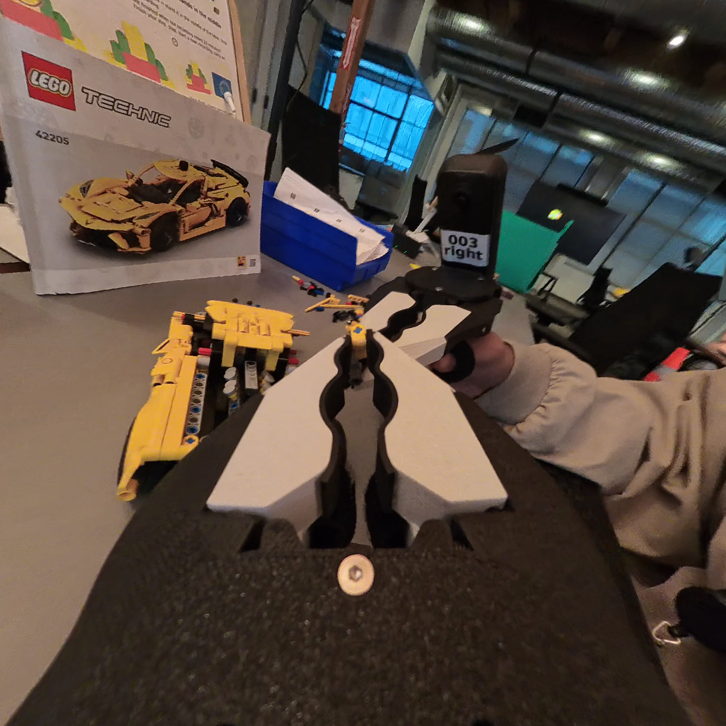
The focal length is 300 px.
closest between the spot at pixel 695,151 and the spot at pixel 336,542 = The spot at pixel 336,542.
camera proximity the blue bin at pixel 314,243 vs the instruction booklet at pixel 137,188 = The instruction booklet.
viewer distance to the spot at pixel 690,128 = 3768 mm.
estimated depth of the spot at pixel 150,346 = 276 mm.
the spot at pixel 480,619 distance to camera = 45 mm.
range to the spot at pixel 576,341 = 1260 mm.
